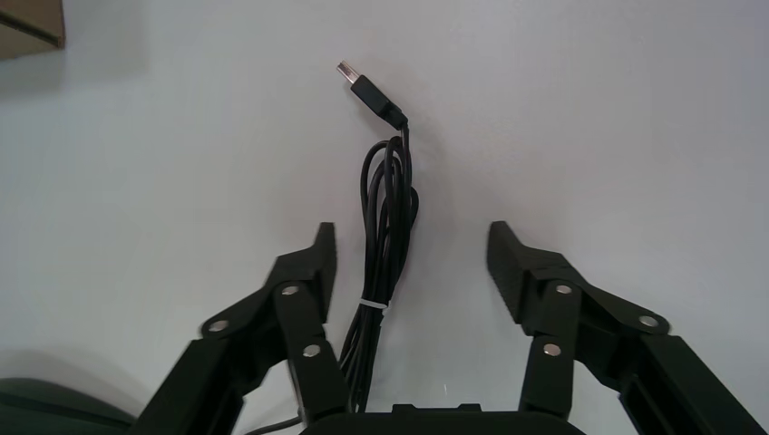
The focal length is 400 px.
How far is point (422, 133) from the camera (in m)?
0.19
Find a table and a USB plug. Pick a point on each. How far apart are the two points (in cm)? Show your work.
Table: pixel (419, 237), depth ≈ 19.4 cm
USB plug: pixel (362, 85), depth ≈ 17.9 cm
Offset across the image ≈ 7.5 cm
Depth offset = 19.4 − 17.9 = 1.5 cm
Straight-line distance = √(offset across the image² + depth offset²) = √(7.5² + 1.5²) = 7.6 cm
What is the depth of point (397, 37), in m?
0.19
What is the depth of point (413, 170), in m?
0.19
